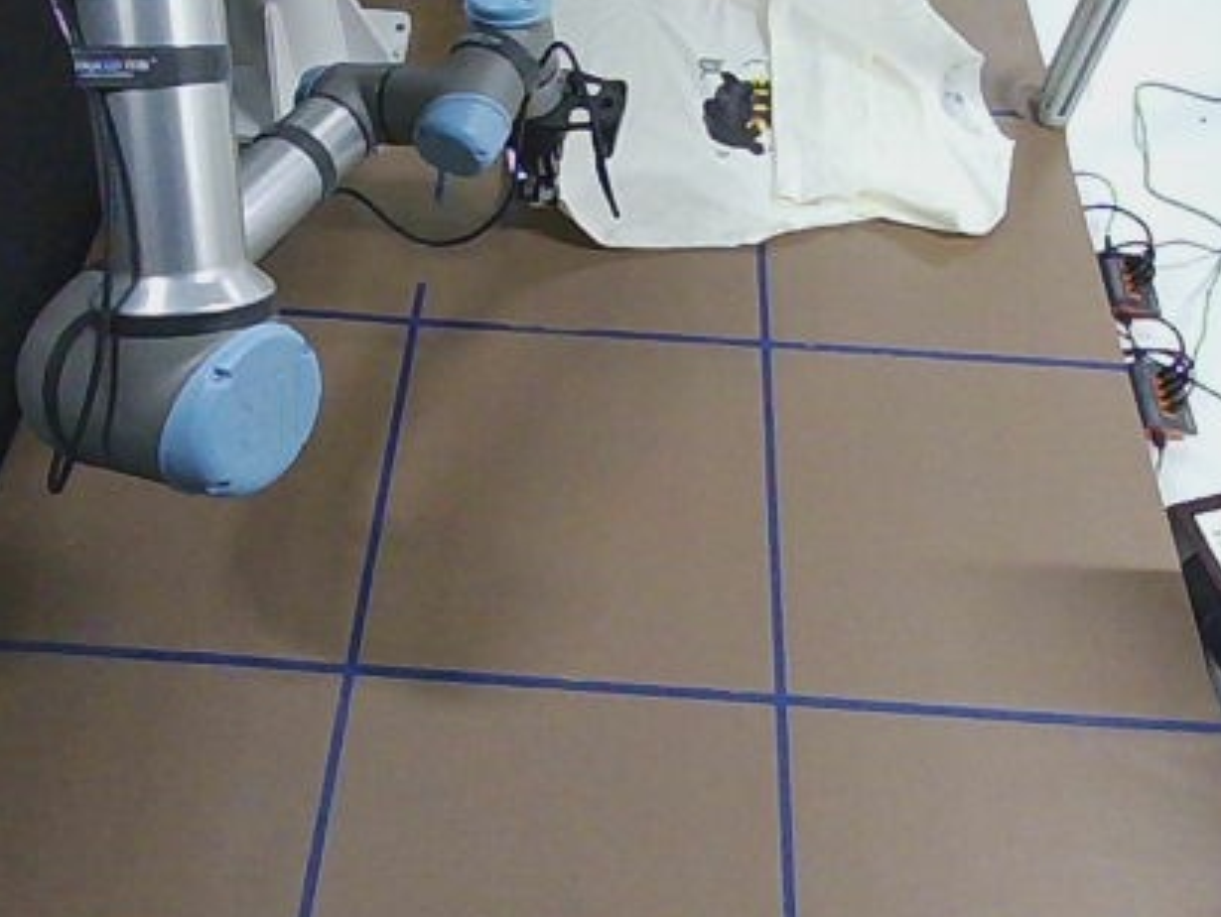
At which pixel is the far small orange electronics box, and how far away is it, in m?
(1127, 275), 1.382 m
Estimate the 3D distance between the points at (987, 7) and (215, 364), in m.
1.33
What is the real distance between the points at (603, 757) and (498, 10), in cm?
66.6
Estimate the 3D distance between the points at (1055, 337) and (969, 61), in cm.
46.5
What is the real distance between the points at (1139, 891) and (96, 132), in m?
0.99
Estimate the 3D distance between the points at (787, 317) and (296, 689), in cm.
66.2
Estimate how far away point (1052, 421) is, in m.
1.18
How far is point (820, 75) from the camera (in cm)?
148.7
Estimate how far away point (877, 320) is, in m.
1.25
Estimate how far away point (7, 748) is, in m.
0.98
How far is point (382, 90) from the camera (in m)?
0.99
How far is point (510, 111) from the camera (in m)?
0.97
